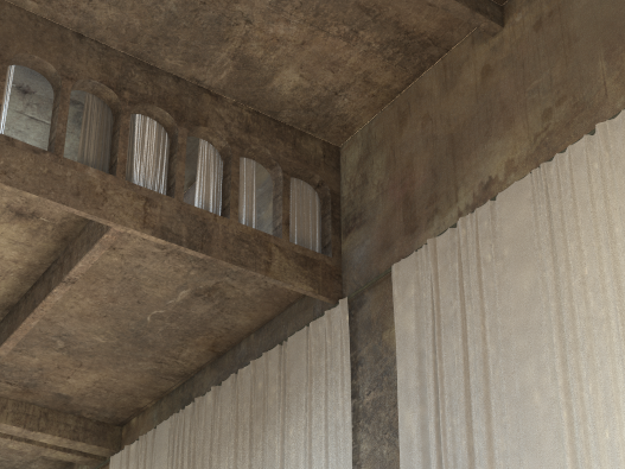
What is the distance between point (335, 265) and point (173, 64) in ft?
11.9

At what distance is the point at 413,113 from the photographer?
50.1 feet

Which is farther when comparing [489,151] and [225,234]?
[225,234]

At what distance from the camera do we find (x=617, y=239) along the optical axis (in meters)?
11.1

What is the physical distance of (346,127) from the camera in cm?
1632

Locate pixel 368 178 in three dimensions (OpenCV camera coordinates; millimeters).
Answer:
(803, -788, 15702)

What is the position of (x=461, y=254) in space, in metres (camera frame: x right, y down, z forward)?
(1.81, 0.26, 13.01)

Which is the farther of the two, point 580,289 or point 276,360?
point 276,360

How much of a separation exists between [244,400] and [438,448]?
4.89m

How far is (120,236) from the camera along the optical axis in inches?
579

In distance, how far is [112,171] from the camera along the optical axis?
14.0 meters

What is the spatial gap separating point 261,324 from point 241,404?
1.36m

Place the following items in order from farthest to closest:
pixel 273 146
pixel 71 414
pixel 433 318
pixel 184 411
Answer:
pixel 71 414
pixel 184 411
pixel 273 146
pixel 433 318

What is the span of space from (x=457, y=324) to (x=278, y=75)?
15.9 ft

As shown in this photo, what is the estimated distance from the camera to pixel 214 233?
14320 mm

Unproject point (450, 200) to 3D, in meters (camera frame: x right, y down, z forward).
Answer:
(1.76, -0.42, 13.87)

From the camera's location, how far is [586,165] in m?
11.7

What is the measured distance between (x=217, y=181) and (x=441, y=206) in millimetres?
3339

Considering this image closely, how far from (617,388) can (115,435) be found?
1233 centimetres

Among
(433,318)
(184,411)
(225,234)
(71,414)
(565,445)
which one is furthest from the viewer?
(71,414)

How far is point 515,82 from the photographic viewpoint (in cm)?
1358

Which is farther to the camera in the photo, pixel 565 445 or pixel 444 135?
pixel 444 135

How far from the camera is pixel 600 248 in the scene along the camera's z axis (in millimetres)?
11173
